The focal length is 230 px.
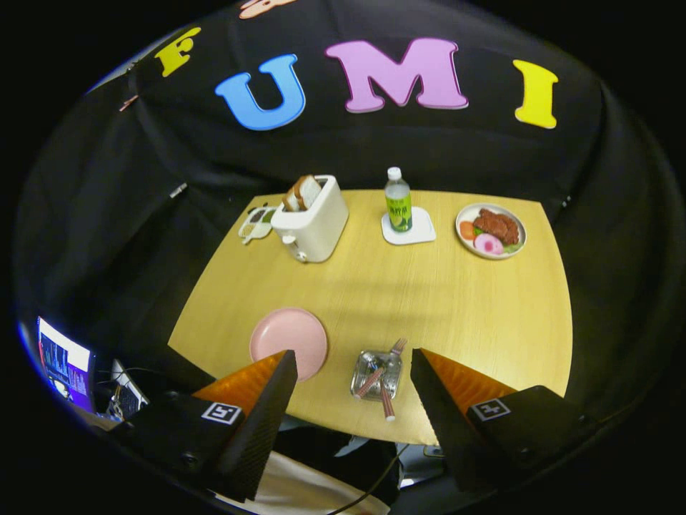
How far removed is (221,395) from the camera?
0.267ft

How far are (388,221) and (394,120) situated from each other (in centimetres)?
36.2

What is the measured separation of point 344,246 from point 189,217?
883mm

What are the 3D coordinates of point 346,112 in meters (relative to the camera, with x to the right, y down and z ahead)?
(0.003, -0.505, 0.582)

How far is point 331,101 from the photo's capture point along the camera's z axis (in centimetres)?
55.4

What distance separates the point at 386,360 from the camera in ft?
1.299

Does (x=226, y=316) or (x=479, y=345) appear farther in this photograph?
(x=226, y=316)

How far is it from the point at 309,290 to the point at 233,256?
370 millimetres

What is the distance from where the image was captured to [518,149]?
1.685 ft

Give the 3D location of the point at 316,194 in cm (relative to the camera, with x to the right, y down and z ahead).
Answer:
(-7.1, -18.8, 59.1)

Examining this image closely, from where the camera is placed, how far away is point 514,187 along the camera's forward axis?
0.650 metres

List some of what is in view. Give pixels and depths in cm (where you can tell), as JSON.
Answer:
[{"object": "pink plate", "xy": [289, 336], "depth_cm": 51.5}, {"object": "white coaster", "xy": [422, 230], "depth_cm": 60.3}, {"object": "wire cutlery holder", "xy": [376, 373]}, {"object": "green bottle", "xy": [398, 200], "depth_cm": 51.7}, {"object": "white toaster", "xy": [312, 218], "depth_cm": 53.5}, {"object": "lit screen", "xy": [63, 361]}]

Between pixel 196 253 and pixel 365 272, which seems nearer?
pixel 365 272

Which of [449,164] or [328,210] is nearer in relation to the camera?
[328,210]

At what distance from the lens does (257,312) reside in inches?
23.15

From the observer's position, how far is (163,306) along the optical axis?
88.6 cm

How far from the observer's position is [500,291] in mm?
441

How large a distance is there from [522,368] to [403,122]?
0.786 meters
